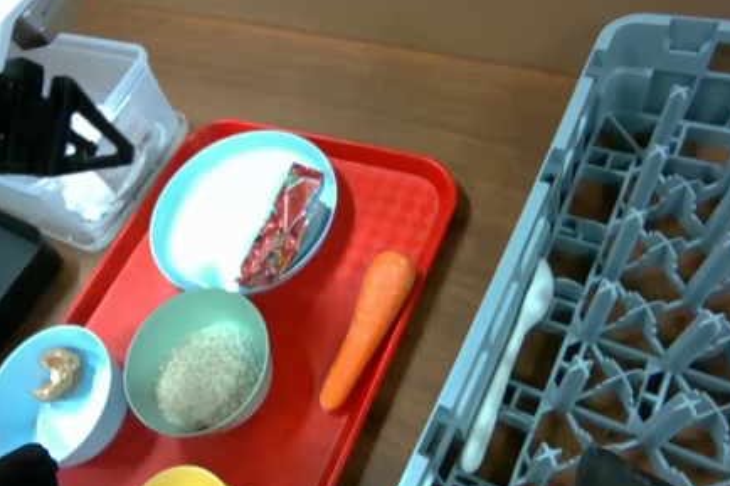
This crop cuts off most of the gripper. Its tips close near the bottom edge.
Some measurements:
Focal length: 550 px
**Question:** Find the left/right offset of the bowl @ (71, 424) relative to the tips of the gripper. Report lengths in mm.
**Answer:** My estimate is 206 mm to the left.

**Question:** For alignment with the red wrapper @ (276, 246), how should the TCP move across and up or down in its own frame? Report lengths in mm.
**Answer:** To center the red wrapper @ (276, 246) on the tool axis, the gripper moves 35 mm to the left and 104 mm down.

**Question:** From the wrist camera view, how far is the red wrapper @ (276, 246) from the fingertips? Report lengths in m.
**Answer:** The red wrapper @ (276, 246) is 0.38 m away.

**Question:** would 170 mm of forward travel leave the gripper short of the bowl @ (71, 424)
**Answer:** yes

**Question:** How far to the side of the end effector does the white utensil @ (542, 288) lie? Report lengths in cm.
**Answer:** For the white utensil @ (542, 288): 16 cm to the right.

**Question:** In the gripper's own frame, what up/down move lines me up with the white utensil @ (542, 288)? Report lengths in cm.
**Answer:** The up/down move of the end effector in its own frame that lines it up with the white utensil @ (542, 288) is 9 cm down.

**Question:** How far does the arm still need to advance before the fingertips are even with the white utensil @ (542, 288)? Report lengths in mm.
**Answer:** 267 mm or so.

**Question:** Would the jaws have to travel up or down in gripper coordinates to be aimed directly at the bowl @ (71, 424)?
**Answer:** To aim directly at the bowl @ (71, 424), the end effector must shift, in its own frame, down.

